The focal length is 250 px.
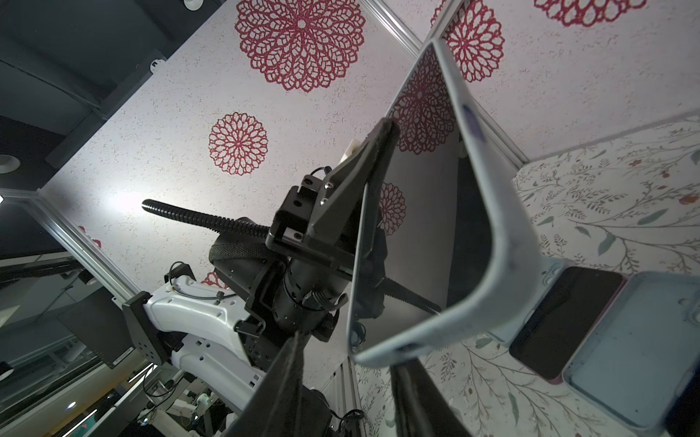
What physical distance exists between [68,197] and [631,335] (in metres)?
1.140

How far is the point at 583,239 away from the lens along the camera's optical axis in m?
0.370

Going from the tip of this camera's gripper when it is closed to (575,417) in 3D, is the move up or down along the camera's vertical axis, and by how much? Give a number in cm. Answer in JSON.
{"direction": "down", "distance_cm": 13.3}

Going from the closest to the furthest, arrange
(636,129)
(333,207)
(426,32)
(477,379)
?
(333,207)
(477,379)
(636,129)
(426,32)

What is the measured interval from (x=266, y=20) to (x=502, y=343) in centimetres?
91.0

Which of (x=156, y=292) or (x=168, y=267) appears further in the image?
(x=168, y=267)

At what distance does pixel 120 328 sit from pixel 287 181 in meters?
0.670

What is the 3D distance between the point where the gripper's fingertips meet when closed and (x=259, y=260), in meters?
0.162

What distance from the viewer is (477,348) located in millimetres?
383

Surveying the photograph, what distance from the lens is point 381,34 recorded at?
2.419 feet

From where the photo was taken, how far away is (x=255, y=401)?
6.5 centimetres

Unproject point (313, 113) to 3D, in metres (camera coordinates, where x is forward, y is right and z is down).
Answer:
(0.720, -0.098, -0.277)

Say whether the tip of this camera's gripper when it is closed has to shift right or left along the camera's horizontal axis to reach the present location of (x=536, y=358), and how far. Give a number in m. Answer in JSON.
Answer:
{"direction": "right", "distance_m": 0.230}

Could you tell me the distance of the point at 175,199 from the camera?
27.04 inches

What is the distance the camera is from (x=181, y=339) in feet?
1.224

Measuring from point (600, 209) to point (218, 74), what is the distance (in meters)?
0.907

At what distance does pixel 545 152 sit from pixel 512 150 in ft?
0.273

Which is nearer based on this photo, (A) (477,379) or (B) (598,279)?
(B) (598,279)

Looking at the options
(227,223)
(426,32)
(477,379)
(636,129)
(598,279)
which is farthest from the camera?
(426,32)

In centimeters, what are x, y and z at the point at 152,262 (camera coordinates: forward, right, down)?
(68.1, -54.3, 12.6)

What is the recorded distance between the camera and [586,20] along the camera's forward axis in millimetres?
421

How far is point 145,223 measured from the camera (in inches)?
26.78

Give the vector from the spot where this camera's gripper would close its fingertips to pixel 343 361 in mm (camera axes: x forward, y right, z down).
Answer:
(619, -12, 353)

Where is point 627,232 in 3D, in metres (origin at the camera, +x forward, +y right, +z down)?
(0.324, 0.374, 0.023)

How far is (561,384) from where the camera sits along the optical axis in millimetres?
264

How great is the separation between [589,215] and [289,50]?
78.7 cm

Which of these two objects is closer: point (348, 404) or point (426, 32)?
point (348, 404)
